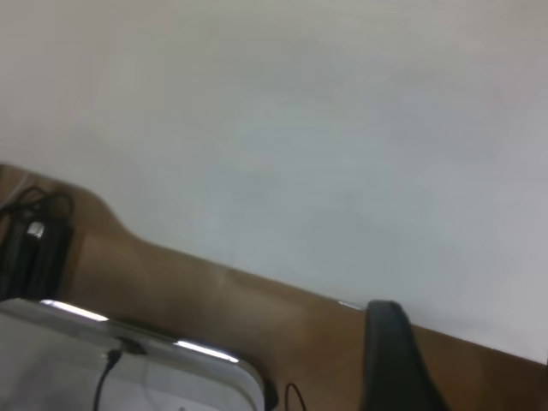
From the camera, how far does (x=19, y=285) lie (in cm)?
133.7

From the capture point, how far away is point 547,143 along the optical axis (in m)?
0.40

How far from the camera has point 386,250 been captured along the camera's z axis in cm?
39.0

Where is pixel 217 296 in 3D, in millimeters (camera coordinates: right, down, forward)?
(-133, 225, 1349)

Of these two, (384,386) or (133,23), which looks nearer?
(384,386)

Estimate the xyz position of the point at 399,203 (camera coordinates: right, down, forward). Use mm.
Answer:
(98, -5, 394)

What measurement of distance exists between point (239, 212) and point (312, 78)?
0.12m

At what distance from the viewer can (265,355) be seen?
1315 mm

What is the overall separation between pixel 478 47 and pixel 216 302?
105.5cm

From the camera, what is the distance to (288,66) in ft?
1.35

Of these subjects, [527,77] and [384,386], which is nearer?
[384,386]

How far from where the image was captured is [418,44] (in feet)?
1.35

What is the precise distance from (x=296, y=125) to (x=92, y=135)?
0.519ft

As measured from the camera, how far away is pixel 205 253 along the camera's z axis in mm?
393

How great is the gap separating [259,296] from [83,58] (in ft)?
3.28

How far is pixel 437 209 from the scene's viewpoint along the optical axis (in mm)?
393

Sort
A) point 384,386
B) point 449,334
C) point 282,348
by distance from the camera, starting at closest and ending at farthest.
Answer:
point 384,386, point 449,334, point 282,348

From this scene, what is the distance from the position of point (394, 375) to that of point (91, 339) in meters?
0.99

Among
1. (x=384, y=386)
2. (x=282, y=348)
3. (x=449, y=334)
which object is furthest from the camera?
(x=282, y=348)

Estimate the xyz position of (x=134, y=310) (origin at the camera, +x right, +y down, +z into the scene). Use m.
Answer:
(-0.353, 0.264, 1.372)

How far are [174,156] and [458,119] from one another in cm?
22.0

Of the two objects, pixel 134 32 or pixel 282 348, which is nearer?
pixel 134 32

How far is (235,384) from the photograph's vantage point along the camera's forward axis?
3.614 ft
